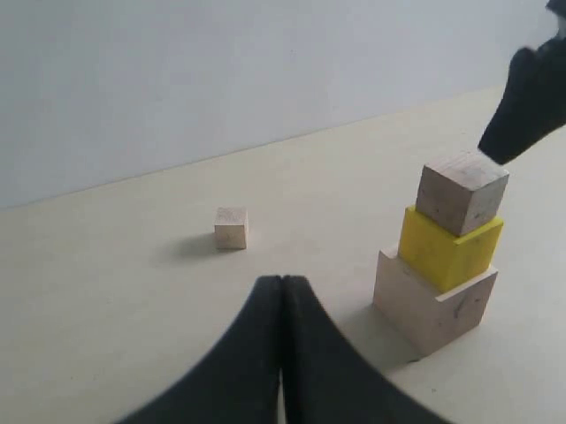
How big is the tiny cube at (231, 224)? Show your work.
Real size ~ 5.3 cm
Endpoints: (231, 208), (231, 248)
Size in the image = 248 - 208 = 40 px
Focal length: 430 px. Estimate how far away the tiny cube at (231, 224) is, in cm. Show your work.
Distance = focal length * real size / size in the image = 430 * 5.3 / 40 = 57.0 cm
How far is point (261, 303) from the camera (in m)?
0.098
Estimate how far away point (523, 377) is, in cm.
41.2
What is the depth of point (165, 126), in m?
0.703
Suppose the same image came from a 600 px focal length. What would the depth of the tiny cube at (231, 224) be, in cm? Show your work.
Distance = focal length * real size / size in the image = 600 * 5.3 / 40 = 79.5 cm
